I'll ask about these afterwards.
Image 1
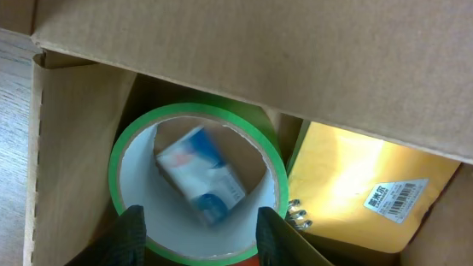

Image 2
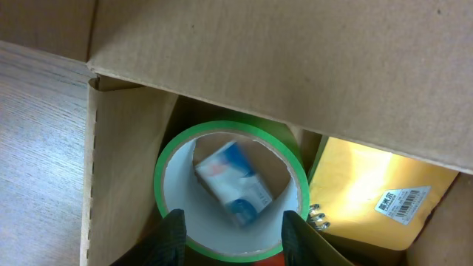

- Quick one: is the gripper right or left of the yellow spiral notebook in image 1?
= left
